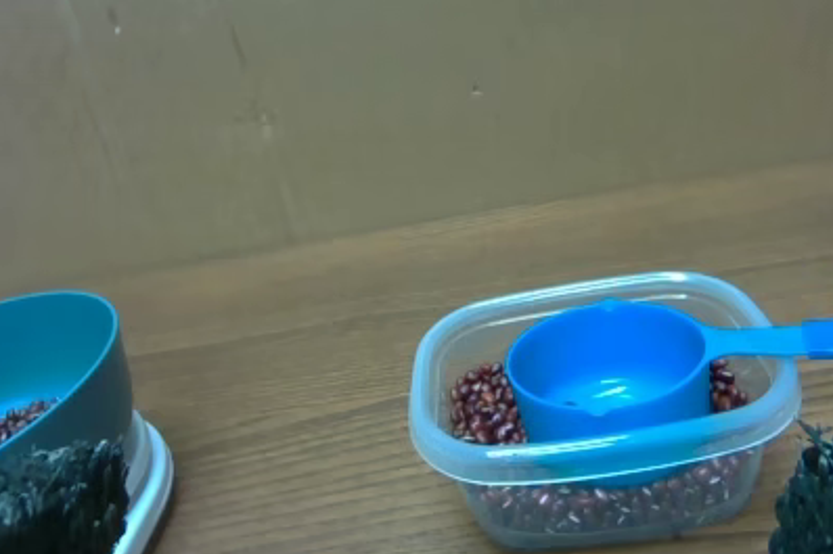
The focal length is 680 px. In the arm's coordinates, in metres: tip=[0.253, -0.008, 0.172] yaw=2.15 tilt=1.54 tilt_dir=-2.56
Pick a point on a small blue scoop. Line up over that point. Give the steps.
Small blue scoop: at (608, 362)
Spot straight below the gripper: below the picture
Offset right in the picture ≈ 0.048 m
Offset up in the picture ≈ 0.204 m
Picture right, in the arm's axes = (cos(yaw), sin(yaw)) = (cos(2.15), sin(2.15)) = (-0.547, 0.837)
Picture up, in the arm's axes = (-sin(yaw), cos(yaw)) = (-0.837, -0.547)
Move = offset right × picture right + offset up × picture up = 0.048 × (-0.547, 0.837) + 0.204 × (-0.837, -0.547) = (-0.197, -0.071) m
New position = tip + move = (0.253, -0.008) + (-0.197, -0.071) = (0.056, -0.079) m
Distance to move = √((-0.197)² + (-0.071)²) = 0.209 m
Lined up before moving (within 0.02 m)? 0.209 ≥ 0.02, so no
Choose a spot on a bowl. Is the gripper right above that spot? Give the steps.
Bowl: at (28, 350)
Spot straight below the gripper: below the picture
Offset right in the picture ≈ -0.274 m
Offset up in the picture ≈ 0.247 m
Picture right, in the arm's axes = (cos(yaw), sin(yaw)) = (cos(2.15), sin(2.15)) = (-0.547, 0.837)
Picture up, in the arm's axes = (-sin(yaw), cos(yaw)) = (-0.837, -0.547)
Move = offset right × picture right + offset up × picture up = -0.274 × (-0.547, 0.837) + 0.247 × (-0.837, -0.547) = (-0.057, -0.364) m
New position = tip + move = (0.253, -0.008) + (-0.057, -0.364) = (0.196, -0.372) m
Distance to move = √((-0.057)² + (-0.364)²) = 0.368 m
Lined up (within 0.02 m)? 0.368 ≥ 0.02, so no
